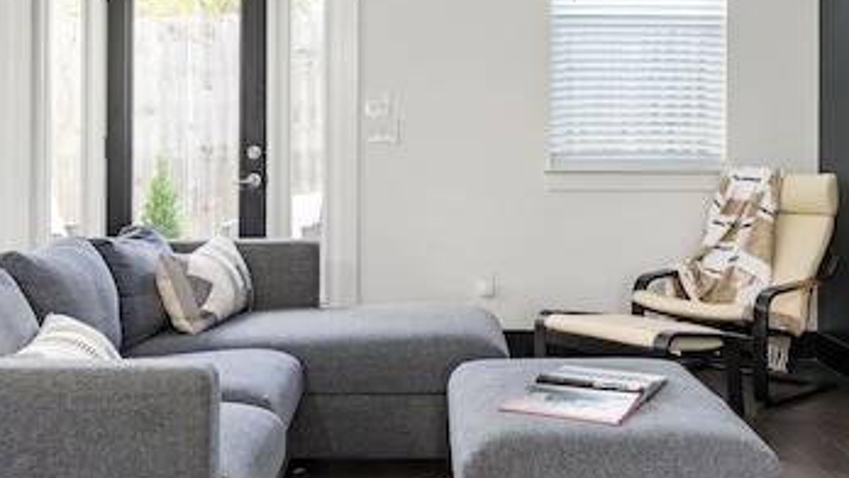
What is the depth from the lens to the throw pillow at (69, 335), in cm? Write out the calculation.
Edge pixels: (26, 344), (121, 358)
Real span parallel to the image plane ≈ 23.6 cm
Span in pixels = √((121 − 26)² + (358 − 344)²) = 96 px
Focal length ≈ 1030 px
Depth = focal length × real span ÷ span in pixels = 1030 × 23.6 ÷ 96 = 253.2 cm
